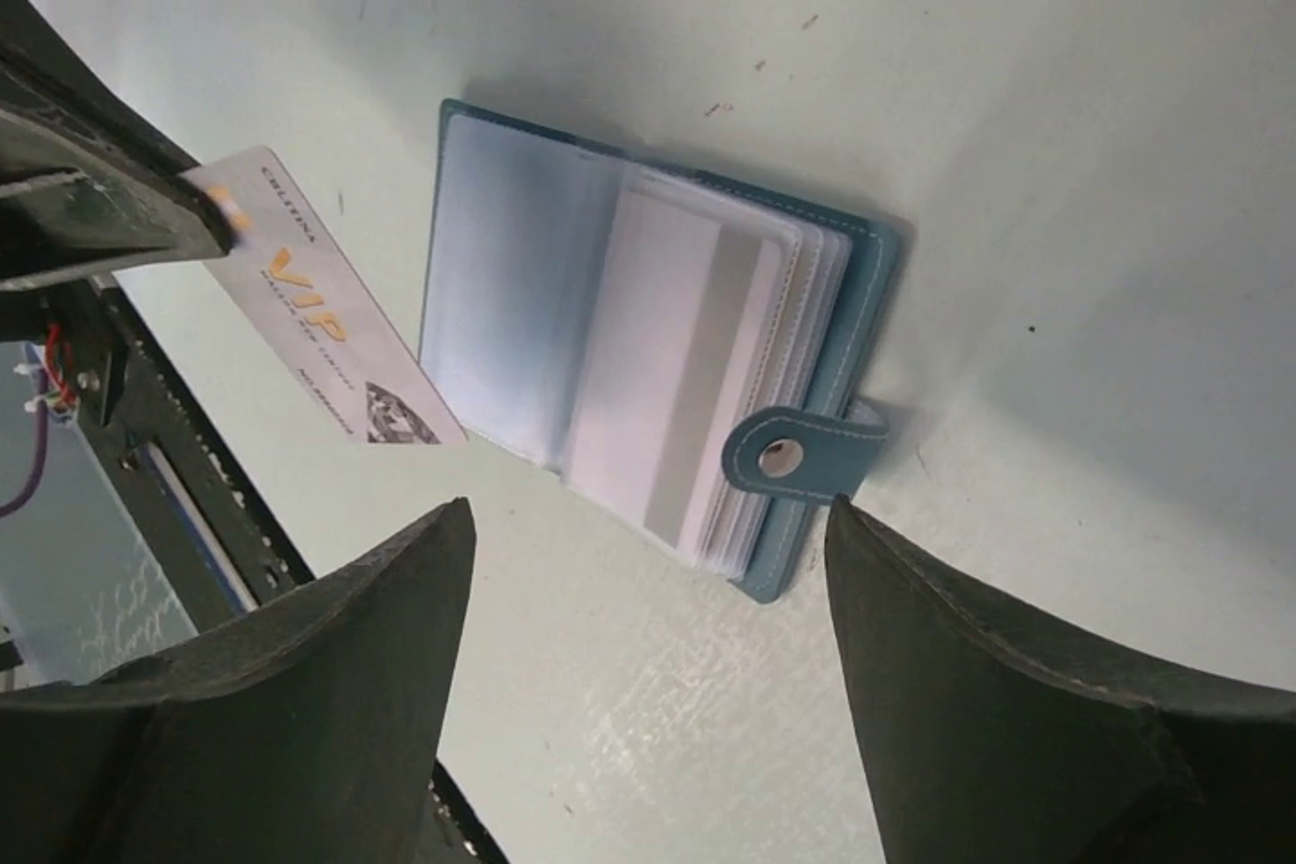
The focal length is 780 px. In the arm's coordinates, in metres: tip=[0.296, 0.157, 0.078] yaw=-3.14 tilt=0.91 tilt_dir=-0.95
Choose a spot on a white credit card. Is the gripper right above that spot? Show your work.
White credit card: at (290, 279)
Where the gripper would land: (801, 458)
Error right in the image ≈ -0.102 m
Error up in the image ≈ 0.044 m
Image right, in the arm's axes = (cos(yaw), sin(yaw)) = (cos(-3.14), sin(-3.14)) = (-1.000, -0.002)
Image up, in the arm's axes = (-sin(yaw), cos(yaw)) = (0.002, -1.000)
Move = error right × image right + error up × image up = -0.102 × (-1.000, -0.002) + 0.044 × (0.002, -1.000) = (0.102, -0.044) m
New position = tip + move = (0.296, 0.157) + (0.102, -0.044) = (0.398, 0.113) m
Length of the move = √(0.102² + (-0.044)²) = 0.111 m
Lined up (within 0.02 m)? 0.111 ≥ 0.02, so no
